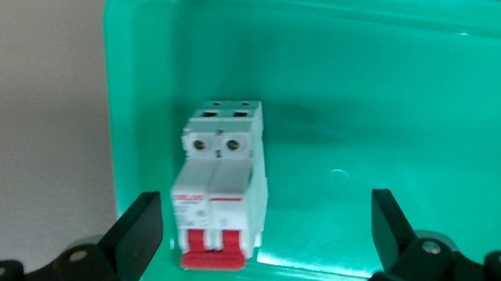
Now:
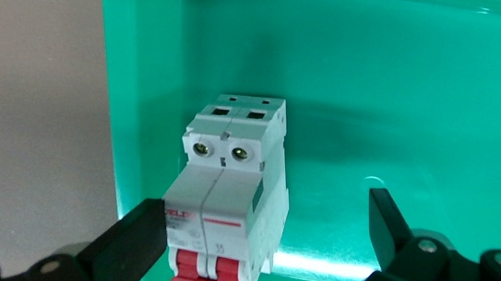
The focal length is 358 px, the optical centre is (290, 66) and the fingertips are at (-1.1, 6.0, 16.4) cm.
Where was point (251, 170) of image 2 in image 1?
[243, 158]
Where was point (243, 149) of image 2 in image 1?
[235, 141]
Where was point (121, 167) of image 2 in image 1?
[120, 167]
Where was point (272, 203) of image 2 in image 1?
[258, 186]
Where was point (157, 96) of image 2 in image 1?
[150, 105]
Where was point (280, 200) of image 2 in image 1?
[262, 184]
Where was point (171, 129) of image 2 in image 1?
[162, 133]
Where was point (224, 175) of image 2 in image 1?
[221, 164]
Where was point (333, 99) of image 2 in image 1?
[303, 100]
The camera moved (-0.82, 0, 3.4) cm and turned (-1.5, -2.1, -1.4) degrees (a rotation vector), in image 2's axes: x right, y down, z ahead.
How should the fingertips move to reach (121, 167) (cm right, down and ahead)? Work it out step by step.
In image 1: (120, 167)
Lens distortion: small
With the camera's turn undone = (120, 167) rotated by (1.5, 2.1, 1.4) degrees = (135, 151)
Shift in y = 151 - 167 = -16 px
Pixels from centre = 151 - 66 = 85 px
Depth = (focal length × move down - pixels from centre × move ahead) / shift = (358 × 0 - 85 × 3.4) / (-16) = (0 - 289) / (-16) = -289 / (-16) = 18.1 cm
Right of the camera = (x - centre x) × depth / focal length = (121 - 290) × 18.1 / 358 = -8.5 cm
Down from the camera = (y - centre y) × depth / focal length = (167 - 66) × 18.1 / 358 = 5.1 cm
From the fingertips = (right, down, depth) - fingertips = (-8.5, 5.1, 18.1) - (-1.1, 6.0, 16.4) = (-7.4, -0.9, 1.7) cm
Is that point where the fingertips would close? no
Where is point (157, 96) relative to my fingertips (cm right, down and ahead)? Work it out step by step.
In image 1: (150, 105)
Lens distortion: small
With the camera's turn undone = (150, 105) rotated by (1.5, 2.1, 1.4) degrees = (164, 92)
Shift in x = 164 - 157 = 7 px, too small to triangulate
Estimated depth ≈ 17.9 cm
Right of the camera = (x - centre x) × depth / focal length = (157 - 290) × 17.9 / 358 = -6.6 cm
Down from the camera = (y - centre y) × depth / focal length = (96 - 66) × 17.9 / 358 = 1.5 cm
From the fingertips = (right, down, depth) - fingertips = (-6.6, 1.5, 17.9) - (-1.1, 6.0, 16.4) = (-5.5, -4.5, 1.5) cm
Is that point where the fingertips would close? no
